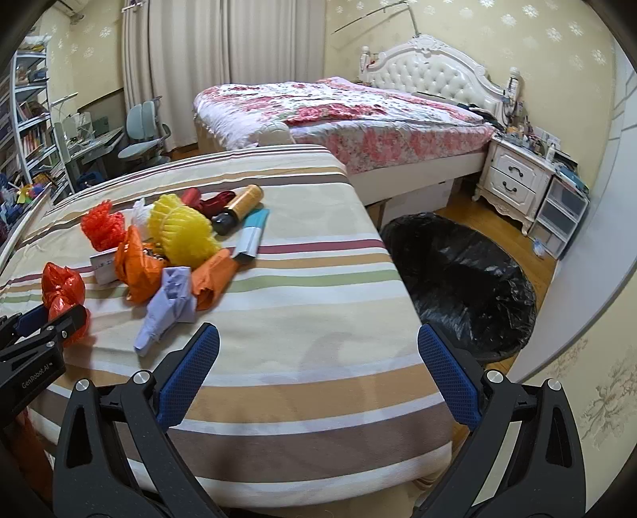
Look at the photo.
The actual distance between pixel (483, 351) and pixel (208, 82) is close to 306.6 cm.
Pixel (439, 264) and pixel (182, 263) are 39.5 cm apart.
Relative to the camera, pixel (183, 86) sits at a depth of 186.8 cm.
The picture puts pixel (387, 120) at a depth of 82.3 cm.
